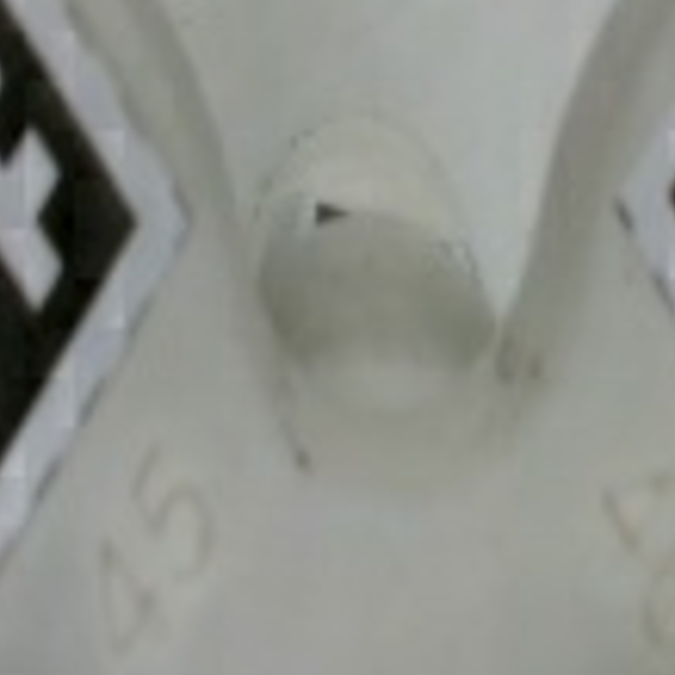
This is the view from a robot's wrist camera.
### How far does pixel (x=591, y=226) lie from the point of view of this shot?
(a) 24.4 cm
(b) 11.6 cm
(c) 5.5 cm
(c)

### Range to pixel (x=157, y=343)?
(a) 2.5 cm
(b) 1.7 cm
(c) 3.7 cm
(d) 5.4 cm
(d)

### What distance separates pixel (x=176, y=170) from the camera?
(a) 10.5 cm
(b) 5.2 cm
(b)

